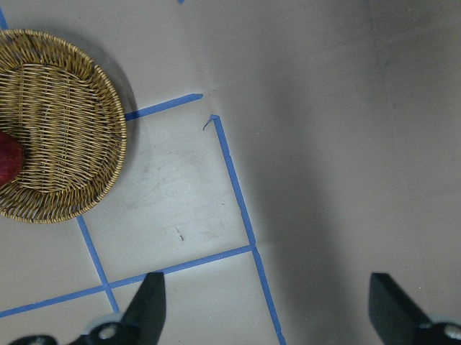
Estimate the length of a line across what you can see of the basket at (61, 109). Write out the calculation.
Physical size ≈ 23.3 cm
Opposite edges: (63, 40), (63, 221)
Apparent size = 221 - 40 = 181 px
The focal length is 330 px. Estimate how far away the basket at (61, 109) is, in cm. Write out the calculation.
Depth = focal length · physical size / apparent size = 330 · 23.3 / 181 = 42.5 cm
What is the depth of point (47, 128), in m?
0.46
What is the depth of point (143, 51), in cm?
44.7
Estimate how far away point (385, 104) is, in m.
0.46
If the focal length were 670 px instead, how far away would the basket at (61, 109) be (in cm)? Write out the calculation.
Depth = focal length · physical size / apparent size = 670 · 23.3 / 181 = 86.2 cm
